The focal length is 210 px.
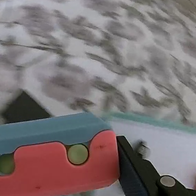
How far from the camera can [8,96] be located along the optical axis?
0.262m

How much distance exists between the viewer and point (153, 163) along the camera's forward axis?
29.2 centimetres

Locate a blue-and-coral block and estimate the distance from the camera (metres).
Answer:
[49,157], 0.099 metres

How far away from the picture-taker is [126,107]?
31.3 cm

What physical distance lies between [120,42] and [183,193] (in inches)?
12.08

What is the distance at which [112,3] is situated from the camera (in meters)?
0.387

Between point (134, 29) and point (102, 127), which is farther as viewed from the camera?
point (134, 29)

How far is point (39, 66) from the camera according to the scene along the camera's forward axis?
0.289 metres

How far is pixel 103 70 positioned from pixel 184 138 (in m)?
0.171

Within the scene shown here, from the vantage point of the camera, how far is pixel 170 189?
7.6cm

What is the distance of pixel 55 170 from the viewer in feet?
0.328

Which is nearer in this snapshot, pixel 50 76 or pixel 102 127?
pixel 102 127

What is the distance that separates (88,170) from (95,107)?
0.194 metres

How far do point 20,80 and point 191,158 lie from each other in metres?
0.291

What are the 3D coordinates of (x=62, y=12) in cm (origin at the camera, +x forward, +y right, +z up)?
(34.1, -5.7, 14.6)

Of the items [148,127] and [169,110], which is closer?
[148,127]

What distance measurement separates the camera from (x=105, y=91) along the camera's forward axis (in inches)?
12.21

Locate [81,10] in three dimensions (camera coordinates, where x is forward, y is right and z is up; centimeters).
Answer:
(35.5, -2.5, 15.3)
